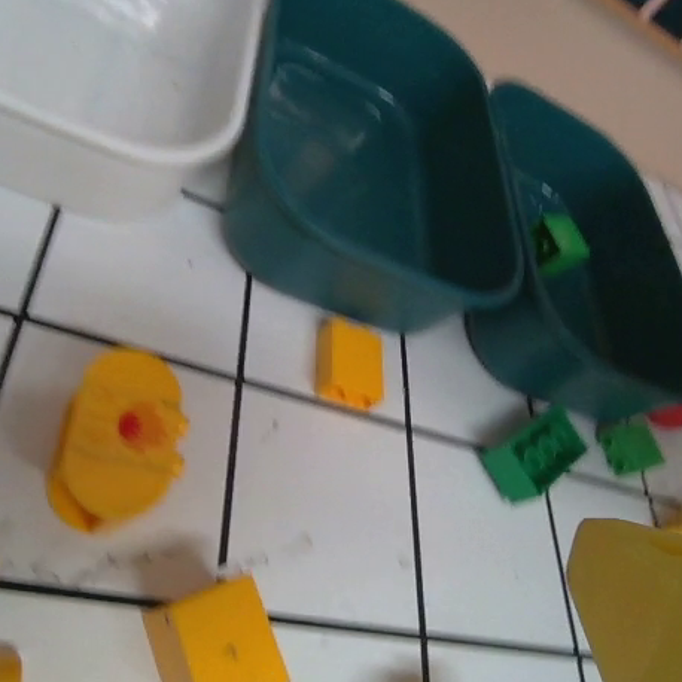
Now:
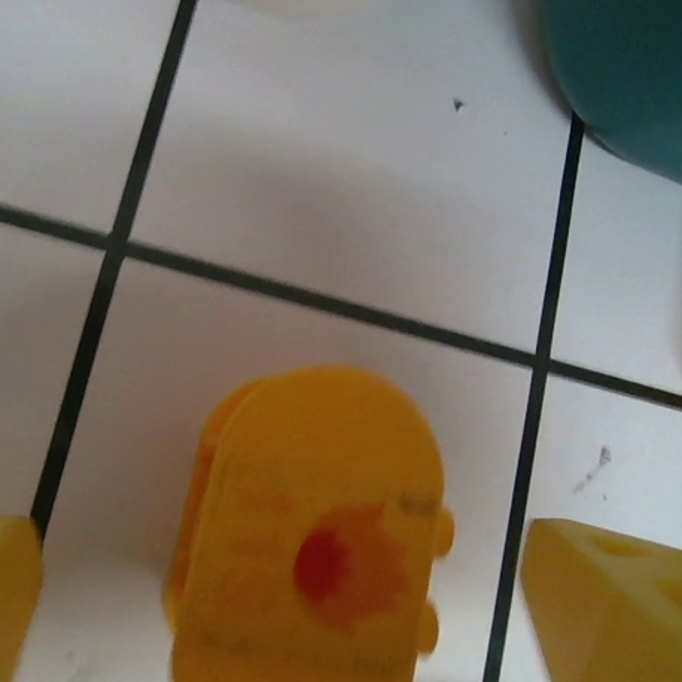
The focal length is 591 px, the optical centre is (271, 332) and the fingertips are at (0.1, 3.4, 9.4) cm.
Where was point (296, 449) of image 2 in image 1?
[116, 379]
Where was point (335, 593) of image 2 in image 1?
[135, 436]
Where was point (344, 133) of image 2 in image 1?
[135, 272]
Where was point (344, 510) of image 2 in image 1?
[138, 403]
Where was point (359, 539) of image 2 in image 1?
[145, 415]
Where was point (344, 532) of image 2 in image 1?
[138, 412]
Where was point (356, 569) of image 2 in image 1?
[143, 427]
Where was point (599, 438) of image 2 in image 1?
[271, 416]
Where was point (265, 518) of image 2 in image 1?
[104, 404]
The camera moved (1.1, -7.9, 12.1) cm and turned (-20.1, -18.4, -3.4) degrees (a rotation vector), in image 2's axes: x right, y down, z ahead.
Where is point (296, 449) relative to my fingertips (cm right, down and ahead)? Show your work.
Same point in image 1: (116, 379)
Lens distortion: small
Without the rotation = (116, 379) rotated by (20.1, 18.4, 3.4) degrees = (313, 164)
Disparity in y = 164 - 449 = -285 px
Pixels from centre = 164 - 332 = -168 px
Depth = (focal length * move down - pixels from centre * move ahead) / disparity = (591 * (-7.9) - (-168) * 12.1) / (-285) = (-4668.9 - (-2032.8)) / (-285) = -2636.1 / (-285) = 9.2 cm
Right of the camera = (x - centre x) * depth / focal length = (296 - 271) * 9.2 / 591 = 0.4 cm
Down from the camera = (y - centre y) * depth / focal length = (449 - 332) * 9.2 / 591 = 1.8 cm
From the fingertips = (right, down, depth) - fingertips = (0.4, 1.8, 9.2) - (0.1, 3.4, 9.4) = (0.3, -1.6, -0.2) cm
Would closing now pinch that exact spot? maybe
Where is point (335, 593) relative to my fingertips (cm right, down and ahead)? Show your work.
Same point in image 1: (135, 436)
Lens distortion: small
Without the rotation = (135, 436) rotated by (20.1, 18.4, 3.4) degrees = (329, 222)
Disparity in y = 222 - 593 = -371 px
Pixels from centre = 222 - 332 = -110 px
Depth = (focal length * move down - pixels from centre * move ahead) / disparity = (591 * (-7.9) - (-110) * 12.1) / (-371) = (-4668.9 - (-1331)) / (-371) = -3337.9 / (-371) = 9.0 cm
Right of the camera = (x - centre x) * depth / focal length = (335 - 271) * 9.0 / 591 = 1.0 cm
Down from the camera = (y - centre y) * depth / focal length = (593 - 332) * 9.0 / 591 = 4.0 cm
From the fingertips = (right, down, depth) - fingertips = (1.0, 4.0, 9.0) - (0.1, 3.4, 9.4) = (0.9, 0.6, -0.4) cm
Would closing now pinch that exact spot? yes
